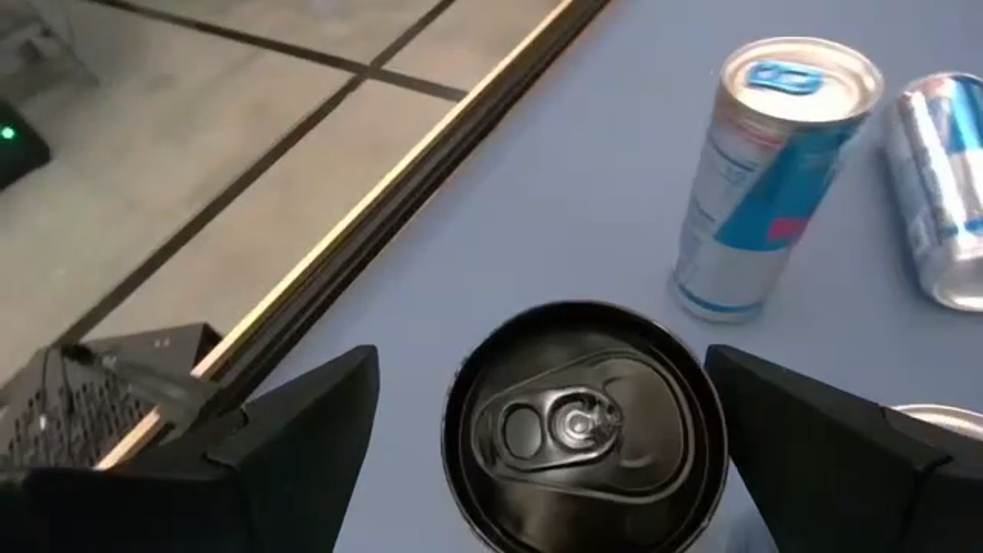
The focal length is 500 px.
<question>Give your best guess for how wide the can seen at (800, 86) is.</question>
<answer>5.1 centimetres</answer>
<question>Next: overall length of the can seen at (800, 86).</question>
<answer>13.9 centimetres</answer>
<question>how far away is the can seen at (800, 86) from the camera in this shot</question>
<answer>17.8 centimetres</answer>
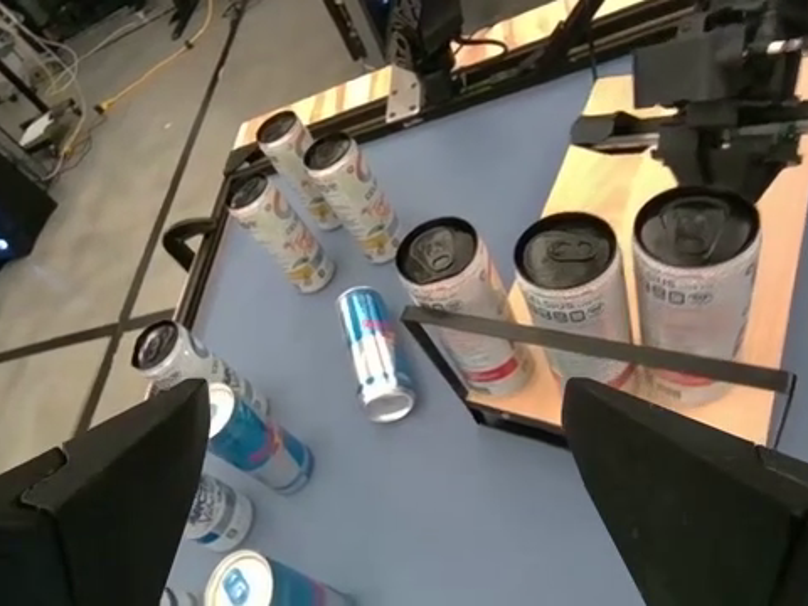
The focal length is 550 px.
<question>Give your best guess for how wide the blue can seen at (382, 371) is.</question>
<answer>4.6 centimetres</answer>
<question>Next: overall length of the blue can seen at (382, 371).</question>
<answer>14.1 centimetres</answer>
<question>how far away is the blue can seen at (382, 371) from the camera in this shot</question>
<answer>49.3 centimetres</answer>
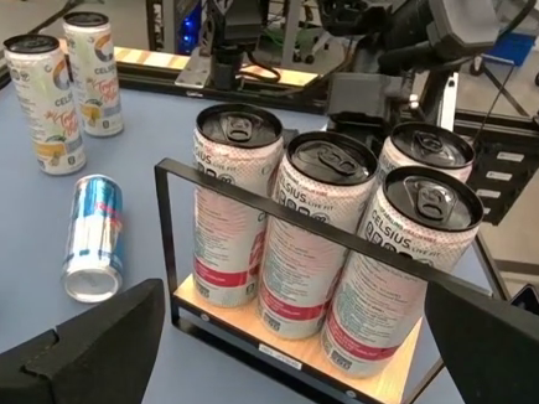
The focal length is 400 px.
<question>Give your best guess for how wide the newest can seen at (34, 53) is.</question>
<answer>5.2 centimetres</answer>
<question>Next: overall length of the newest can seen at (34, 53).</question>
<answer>15.6 centimetres</answer>
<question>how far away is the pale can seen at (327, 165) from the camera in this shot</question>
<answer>22.7 centimetres</answer>
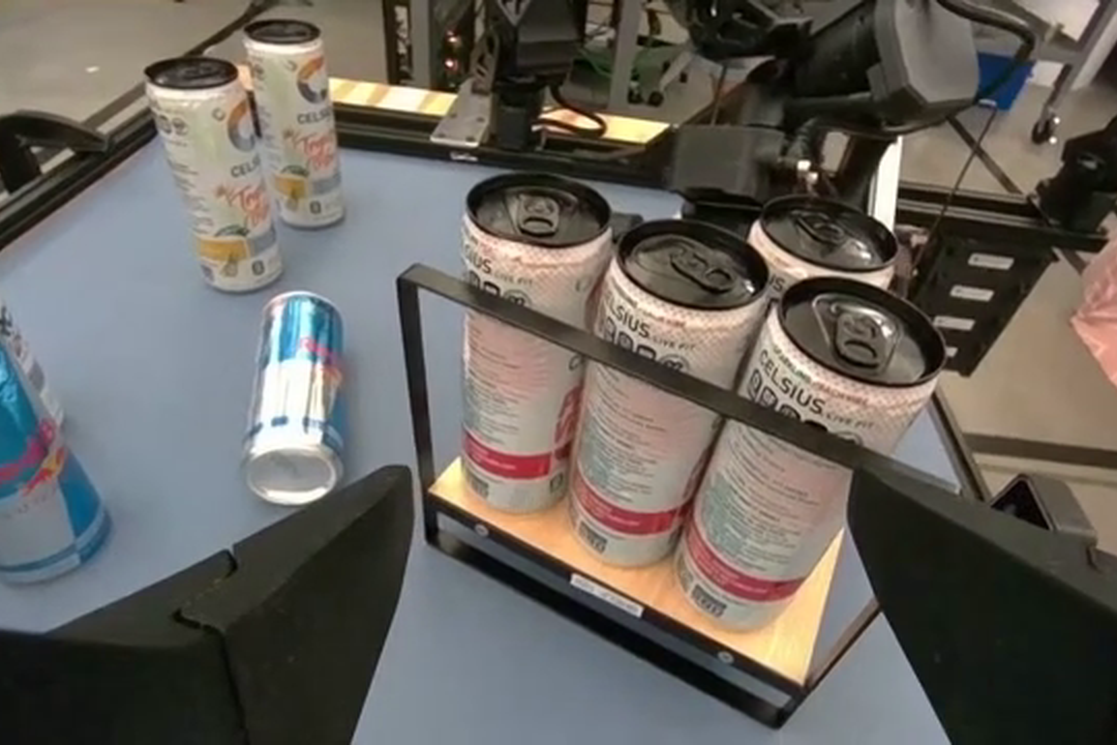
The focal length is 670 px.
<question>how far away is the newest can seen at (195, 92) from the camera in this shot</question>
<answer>40.1 centimetres</answer>
